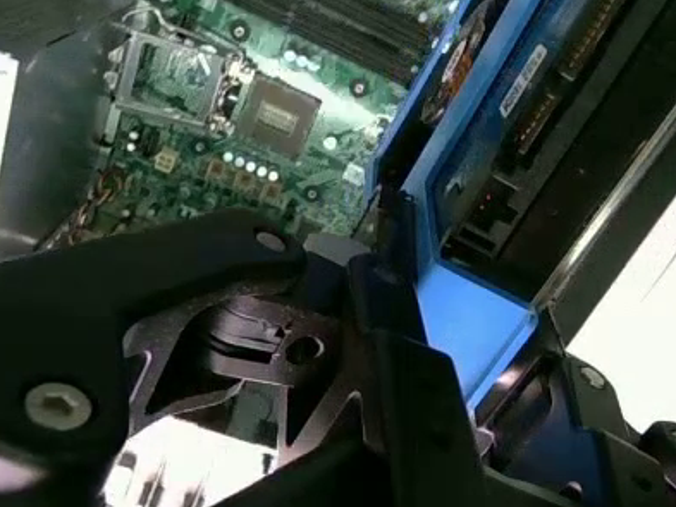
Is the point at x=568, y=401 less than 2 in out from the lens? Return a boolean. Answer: False
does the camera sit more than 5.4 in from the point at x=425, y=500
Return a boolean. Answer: False
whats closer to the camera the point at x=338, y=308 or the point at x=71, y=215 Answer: The point at x=338, y=308
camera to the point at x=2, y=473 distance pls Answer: 2.5 in
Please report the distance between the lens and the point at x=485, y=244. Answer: 5.1 in
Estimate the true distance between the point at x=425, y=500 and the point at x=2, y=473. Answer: 1.6 in
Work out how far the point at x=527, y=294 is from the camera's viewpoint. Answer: 5.1 in
